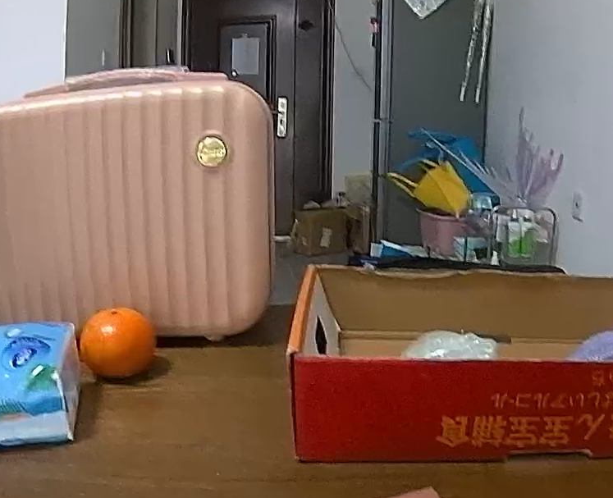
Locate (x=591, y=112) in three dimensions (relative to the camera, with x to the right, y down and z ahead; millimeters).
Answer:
(899, -475, 1810)

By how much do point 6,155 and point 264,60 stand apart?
174.96 inches

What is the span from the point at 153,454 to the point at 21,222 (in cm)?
27.7

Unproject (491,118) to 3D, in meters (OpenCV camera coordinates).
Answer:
(0.910, -0.681, 2.955)

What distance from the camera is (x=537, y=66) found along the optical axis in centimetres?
230.2

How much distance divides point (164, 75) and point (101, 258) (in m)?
0.192

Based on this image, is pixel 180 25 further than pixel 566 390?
Yes

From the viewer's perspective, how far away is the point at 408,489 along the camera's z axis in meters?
0.329

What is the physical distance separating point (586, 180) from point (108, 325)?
1.750 meters

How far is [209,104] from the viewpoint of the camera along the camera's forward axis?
20.25 inches

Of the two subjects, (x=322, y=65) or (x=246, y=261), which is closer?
(x=246, y=261)

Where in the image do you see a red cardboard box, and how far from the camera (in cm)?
(527,406), 34.2 cm

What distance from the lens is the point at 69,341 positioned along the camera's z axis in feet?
1.426

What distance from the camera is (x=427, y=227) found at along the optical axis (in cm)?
289.9

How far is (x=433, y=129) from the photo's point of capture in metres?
3.077

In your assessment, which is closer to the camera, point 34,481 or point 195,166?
point 34,481

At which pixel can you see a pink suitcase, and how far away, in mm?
[116,213], 530 mm

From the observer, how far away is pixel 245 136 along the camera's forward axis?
0.523 metres

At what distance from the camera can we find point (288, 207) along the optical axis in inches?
195.60
